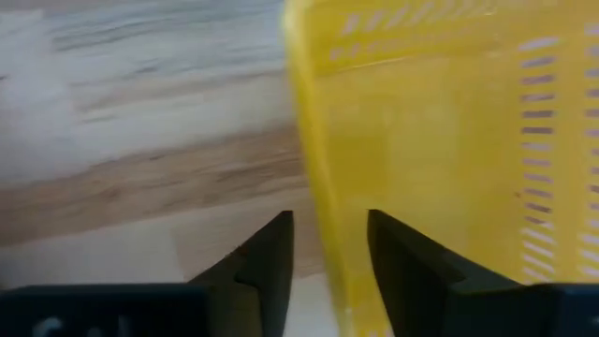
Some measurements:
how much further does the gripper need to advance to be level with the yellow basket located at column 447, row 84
47 millimetres
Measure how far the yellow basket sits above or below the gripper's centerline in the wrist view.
Up by 46 millimetres
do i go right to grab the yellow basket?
Yep
